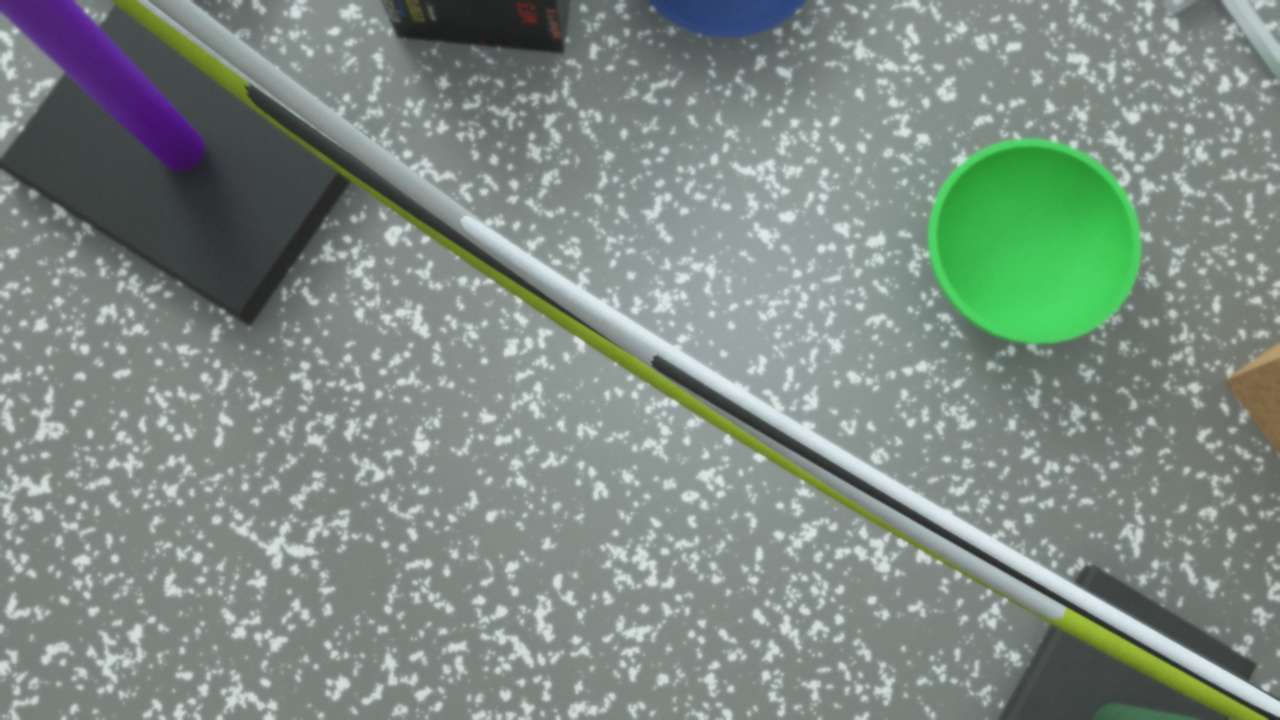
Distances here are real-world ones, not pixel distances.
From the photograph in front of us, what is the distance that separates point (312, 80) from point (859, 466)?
337mm

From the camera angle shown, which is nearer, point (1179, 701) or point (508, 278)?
point (508, 278)

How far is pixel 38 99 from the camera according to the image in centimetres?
56.0

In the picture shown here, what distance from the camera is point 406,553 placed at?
523 millimetres

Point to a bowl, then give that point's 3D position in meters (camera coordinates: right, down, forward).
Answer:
(1034, 241), at (0.161, -0.048, 0.541)

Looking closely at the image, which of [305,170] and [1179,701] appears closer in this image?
[1179,701]

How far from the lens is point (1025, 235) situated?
1.778ft

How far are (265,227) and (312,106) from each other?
0.235m

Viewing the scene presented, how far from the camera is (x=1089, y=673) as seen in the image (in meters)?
0.498

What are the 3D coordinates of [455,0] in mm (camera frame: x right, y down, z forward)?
(-73, -142, 522)

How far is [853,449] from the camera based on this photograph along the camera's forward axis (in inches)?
20.86

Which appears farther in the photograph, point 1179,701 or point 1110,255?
point 1110,255

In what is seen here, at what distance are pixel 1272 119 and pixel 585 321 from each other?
36.2 cm

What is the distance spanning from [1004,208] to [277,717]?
0.354 metres

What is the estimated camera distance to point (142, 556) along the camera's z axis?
1.717 feet

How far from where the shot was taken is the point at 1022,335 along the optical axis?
509mm

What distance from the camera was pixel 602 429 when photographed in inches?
20.94

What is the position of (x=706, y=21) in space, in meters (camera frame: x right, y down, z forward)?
(0.028, -0.142, 0.556)
